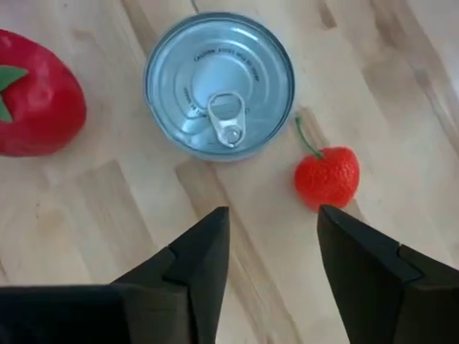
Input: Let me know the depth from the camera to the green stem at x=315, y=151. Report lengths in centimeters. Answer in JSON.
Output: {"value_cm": 19.2}
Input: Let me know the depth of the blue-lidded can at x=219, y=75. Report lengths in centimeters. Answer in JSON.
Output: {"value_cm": 17.8}
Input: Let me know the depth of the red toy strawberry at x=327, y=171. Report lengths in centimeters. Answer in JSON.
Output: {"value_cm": 18.0}
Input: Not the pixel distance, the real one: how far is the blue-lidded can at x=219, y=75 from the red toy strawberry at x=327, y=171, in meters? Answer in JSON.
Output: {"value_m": 0.083}
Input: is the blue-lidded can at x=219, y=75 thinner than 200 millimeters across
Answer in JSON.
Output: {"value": true}
